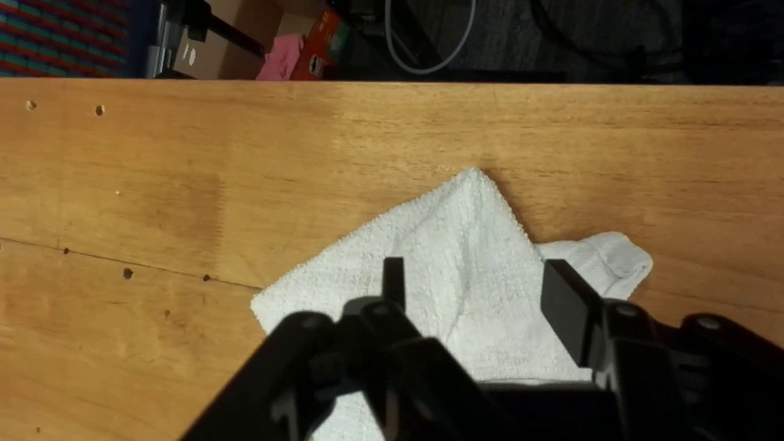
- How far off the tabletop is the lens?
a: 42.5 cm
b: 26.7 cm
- b
